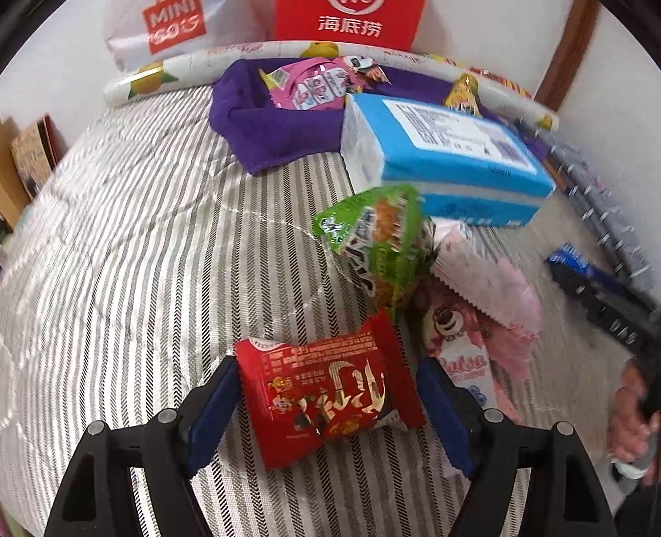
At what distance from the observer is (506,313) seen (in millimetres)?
112

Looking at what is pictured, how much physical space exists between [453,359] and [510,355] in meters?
0.038

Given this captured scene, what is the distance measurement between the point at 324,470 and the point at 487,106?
56.8 centimetres

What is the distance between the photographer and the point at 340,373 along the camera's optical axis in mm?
98

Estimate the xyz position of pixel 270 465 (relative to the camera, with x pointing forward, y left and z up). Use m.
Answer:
(0.084, 0.024, -0.075)

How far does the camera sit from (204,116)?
0.243 m

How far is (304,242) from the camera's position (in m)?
0.159

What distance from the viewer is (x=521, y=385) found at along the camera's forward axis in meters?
0.124

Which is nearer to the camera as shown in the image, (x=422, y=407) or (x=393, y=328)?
(x=422, y=407)

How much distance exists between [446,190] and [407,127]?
45 millimetres

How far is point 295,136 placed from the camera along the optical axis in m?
0.187

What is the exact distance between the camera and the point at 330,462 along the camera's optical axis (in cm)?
9.6

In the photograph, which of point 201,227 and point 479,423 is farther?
point 201,227

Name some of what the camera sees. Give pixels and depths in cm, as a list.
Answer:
- pale pink packet (487, 283): 11.6 cm
- green snack bag (375, 243): 11.1 cm
- red snack packet (331, 389): 9.5 cm
- pink multipack (311, 89): 19.7 cm
- bear-printed wafer packet (456, 336): 10.8 cm

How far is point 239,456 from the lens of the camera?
9.3cm

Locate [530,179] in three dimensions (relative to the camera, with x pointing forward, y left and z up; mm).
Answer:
(150, -142, 67)

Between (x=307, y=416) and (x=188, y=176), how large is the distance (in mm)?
189
